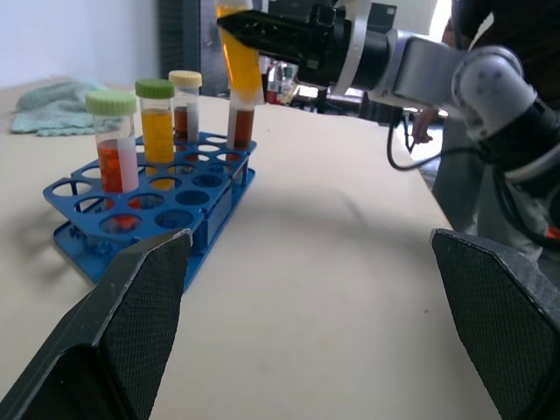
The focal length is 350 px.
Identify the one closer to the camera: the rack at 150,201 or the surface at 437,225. The rack at 150,201.
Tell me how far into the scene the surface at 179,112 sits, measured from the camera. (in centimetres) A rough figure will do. About 38 cm.
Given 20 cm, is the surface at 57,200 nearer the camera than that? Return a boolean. False
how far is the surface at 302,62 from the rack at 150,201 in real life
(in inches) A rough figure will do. About 7 in.
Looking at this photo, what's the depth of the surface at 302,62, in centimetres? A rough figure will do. About 29 cm.
